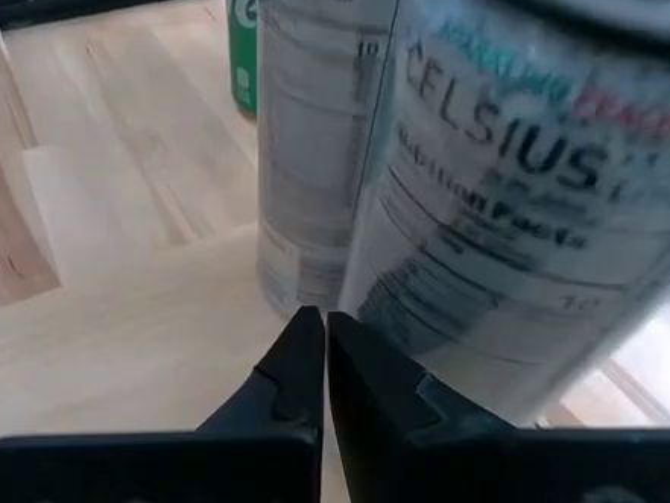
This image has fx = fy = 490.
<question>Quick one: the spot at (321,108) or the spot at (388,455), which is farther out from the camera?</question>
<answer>spot at (321,108)</answer>
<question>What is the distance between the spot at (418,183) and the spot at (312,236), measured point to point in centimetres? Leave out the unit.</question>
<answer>8</answer>
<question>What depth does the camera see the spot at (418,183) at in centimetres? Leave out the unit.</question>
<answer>8</answer>
